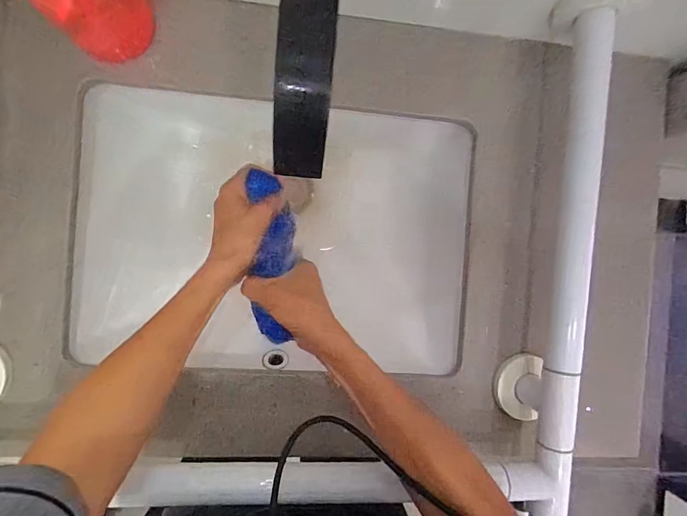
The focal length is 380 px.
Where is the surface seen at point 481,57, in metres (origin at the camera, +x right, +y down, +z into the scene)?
(0.164, -0.237, 0.445)

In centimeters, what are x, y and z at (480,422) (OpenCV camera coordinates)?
(16.4, 19.6, 44.8)

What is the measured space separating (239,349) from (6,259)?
26.1 cm

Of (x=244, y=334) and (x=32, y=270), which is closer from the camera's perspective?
(x=32, y=270)

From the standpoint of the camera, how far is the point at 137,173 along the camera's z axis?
1.583ft

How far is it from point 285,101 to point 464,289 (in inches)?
11.96

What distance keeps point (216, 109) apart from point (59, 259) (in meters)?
0.28

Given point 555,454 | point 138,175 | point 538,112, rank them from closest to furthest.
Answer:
point 555,454 → point 538,112 → point 138,175

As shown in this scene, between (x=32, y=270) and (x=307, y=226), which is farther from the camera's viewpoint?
(x=307, y=226)

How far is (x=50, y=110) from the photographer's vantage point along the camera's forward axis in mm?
394

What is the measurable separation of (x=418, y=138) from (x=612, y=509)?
6.167ft

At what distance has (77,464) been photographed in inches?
9.76

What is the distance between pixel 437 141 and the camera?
478mm

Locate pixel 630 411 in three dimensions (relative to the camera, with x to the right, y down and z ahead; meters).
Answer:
(1.049, 0.561, 1.372)

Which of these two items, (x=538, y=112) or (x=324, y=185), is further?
(x=324, y=185)

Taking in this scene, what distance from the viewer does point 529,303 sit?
44.6 cm

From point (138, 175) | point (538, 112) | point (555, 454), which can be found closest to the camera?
point (555, 454)

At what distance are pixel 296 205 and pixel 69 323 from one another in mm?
304

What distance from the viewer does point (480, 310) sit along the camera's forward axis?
1.468ft

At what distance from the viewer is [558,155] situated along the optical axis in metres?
0.43

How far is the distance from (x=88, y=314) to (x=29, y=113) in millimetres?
221

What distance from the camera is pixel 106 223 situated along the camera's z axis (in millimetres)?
455

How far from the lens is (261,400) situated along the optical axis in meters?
0.42
